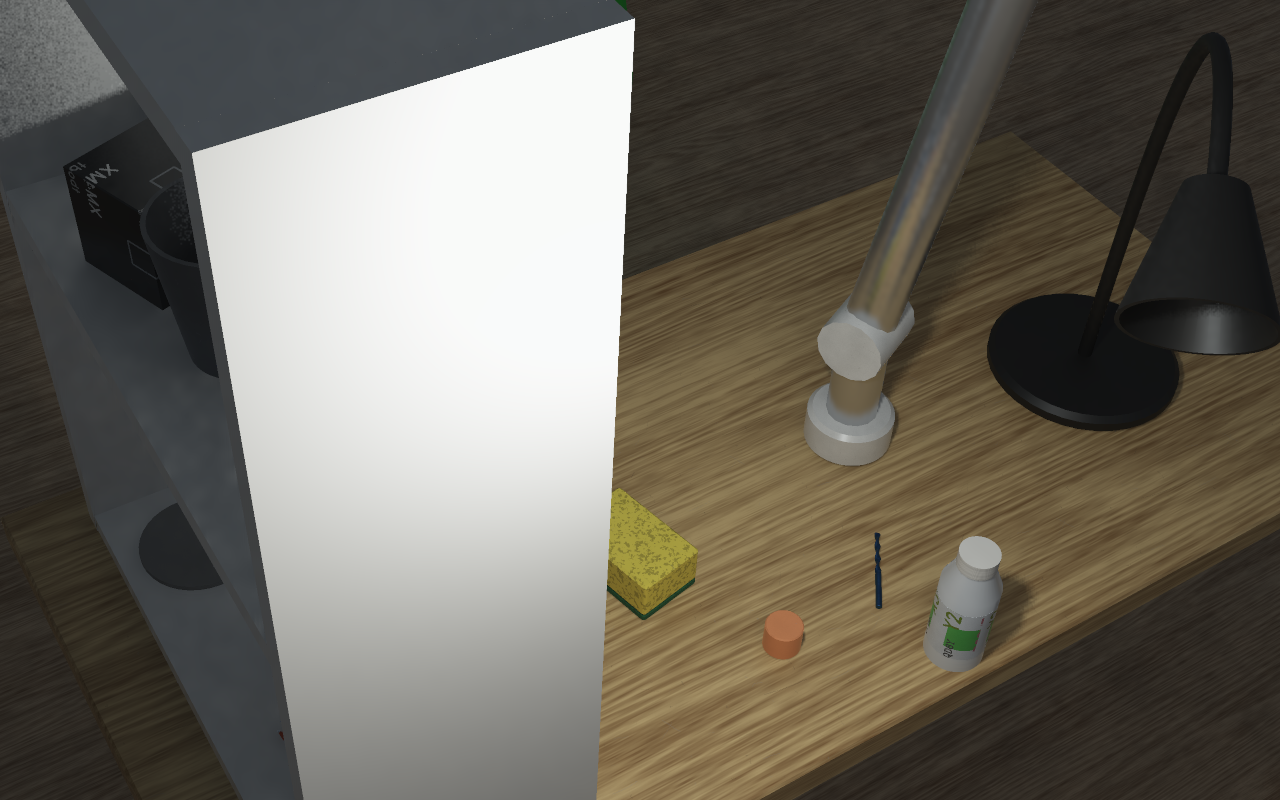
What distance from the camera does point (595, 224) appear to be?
753 millimetres

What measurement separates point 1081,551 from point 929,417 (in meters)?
0.177

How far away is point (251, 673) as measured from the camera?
121.0 cm

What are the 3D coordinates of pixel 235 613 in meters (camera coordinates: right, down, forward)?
(-0.295, 0.156, 1.247)

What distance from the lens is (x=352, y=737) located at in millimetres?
902

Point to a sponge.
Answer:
(646, 558)

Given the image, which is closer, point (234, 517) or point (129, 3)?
point (129, 3)

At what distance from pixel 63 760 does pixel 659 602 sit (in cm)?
115.1

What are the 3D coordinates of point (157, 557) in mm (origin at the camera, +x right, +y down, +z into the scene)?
(-361, 118, 1276)

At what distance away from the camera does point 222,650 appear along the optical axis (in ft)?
4.013

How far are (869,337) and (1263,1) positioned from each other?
2604mm

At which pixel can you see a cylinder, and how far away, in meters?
(783, 634), 1.247 meters

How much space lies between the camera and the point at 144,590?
49.54 inches

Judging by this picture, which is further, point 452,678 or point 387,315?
point 452,678

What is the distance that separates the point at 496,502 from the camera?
842 millimetres

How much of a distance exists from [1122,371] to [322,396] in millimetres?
927

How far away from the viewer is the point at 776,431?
142.8 cm

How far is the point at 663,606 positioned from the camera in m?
1.291

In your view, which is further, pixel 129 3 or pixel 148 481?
pixel 148 481
